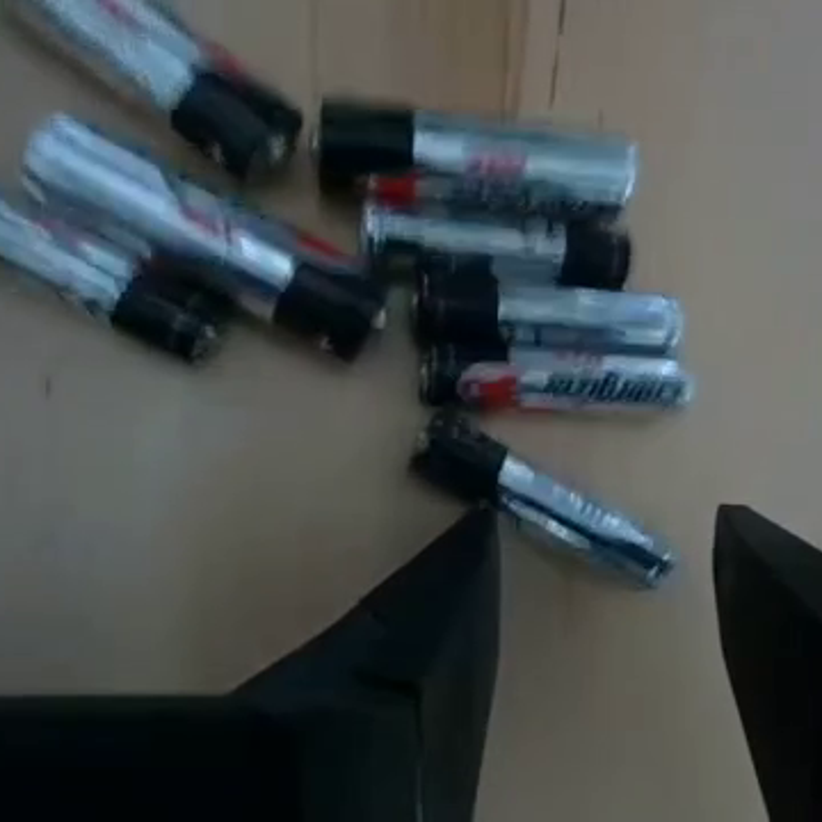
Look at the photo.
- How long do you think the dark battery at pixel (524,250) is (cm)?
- Roughly 4.3 centimeters
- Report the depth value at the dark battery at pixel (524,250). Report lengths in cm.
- Roughly 11.5 centimeters
